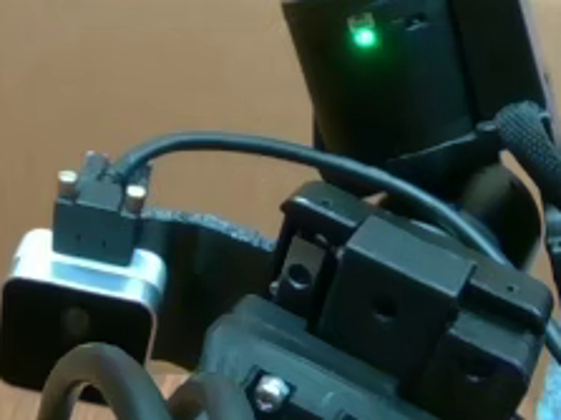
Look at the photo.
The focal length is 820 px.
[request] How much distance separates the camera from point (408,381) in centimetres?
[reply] Approx. 18.2 centimetres.
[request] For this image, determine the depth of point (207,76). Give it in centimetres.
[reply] Approx. 76.2 centimetres.
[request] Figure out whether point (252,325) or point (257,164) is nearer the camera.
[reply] Point (252,325).
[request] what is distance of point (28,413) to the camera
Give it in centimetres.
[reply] Approx. 81.9 centimetres.
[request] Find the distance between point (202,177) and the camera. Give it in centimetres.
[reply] Approx. 79.9 centimetres.
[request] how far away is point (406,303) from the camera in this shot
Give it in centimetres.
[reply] Approx. 17.8 centimetres.
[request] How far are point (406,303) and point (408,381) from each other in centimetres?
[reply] Approx. 1.8 centimetres.
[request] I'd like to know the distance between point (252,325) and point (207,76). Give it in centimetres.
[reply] Approx. 59.8 centimetres.
